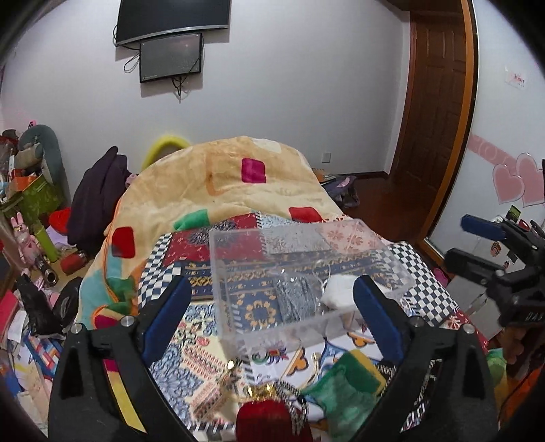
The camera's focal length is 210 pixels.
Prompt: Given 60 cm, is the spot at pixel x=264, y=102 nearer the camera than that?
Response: no

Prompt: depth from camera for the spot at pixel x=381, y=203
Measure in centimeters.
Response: Looks like 172.7 cm.

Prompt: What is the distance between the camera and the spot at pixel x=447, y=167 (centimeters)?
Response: It's roughly 87.8 cm from the lens.

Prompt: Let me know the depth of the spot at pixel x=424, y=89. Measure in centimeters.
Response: It's about 130.0 cm away.

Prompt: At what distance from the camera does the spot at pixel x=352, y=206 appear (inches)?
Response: Somewhere near 62.4 in.

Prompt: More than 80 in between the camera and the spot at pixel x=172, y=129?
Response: no

